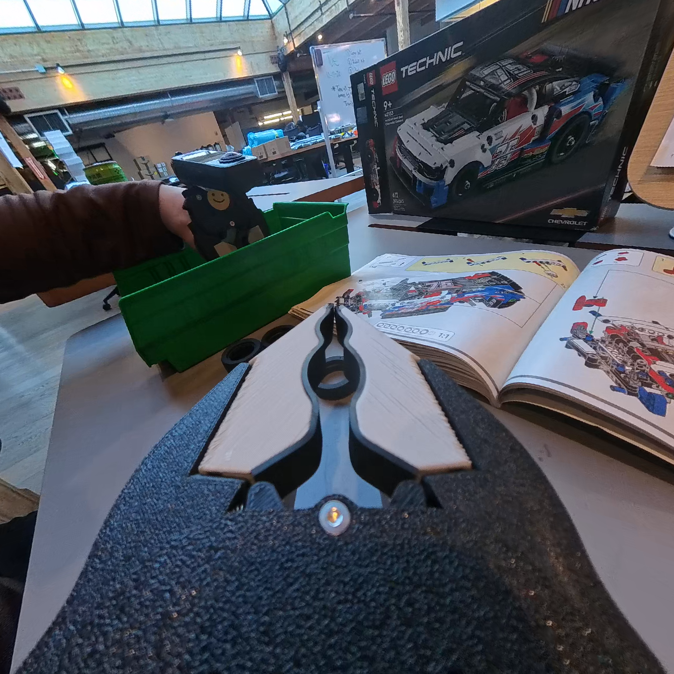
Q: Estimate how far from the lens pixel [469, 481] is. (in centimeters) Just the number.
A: 6
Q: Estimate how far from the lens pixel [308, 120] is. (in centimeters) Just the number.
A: 412
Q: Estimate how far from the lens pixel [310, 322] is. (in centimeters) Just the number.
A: 12
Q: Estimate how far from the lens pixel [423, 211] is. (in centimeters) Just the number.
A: 58
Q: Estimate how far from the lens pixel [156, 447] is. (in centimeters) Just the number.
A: 7
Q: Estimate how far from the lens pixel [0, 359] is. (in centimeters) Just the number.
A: 238
